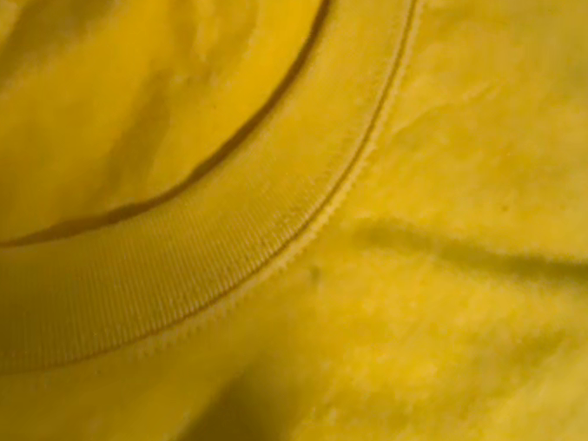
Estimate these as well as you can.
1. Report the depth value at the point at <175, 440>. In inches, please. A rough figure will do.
About 4 inches.
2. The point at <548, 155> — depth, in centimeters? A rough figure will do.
15 centimeters.
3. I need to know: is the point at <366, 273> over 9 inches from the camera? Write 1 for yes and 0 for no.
0
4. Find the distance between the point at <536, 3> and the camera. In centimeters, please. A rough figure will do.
Maybe 15 centimeters.
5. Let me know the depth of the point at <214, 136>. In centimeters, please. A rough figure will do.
Maybe 11 centimeters.
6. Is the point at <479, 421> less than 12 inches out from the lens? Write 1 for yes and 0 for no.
1
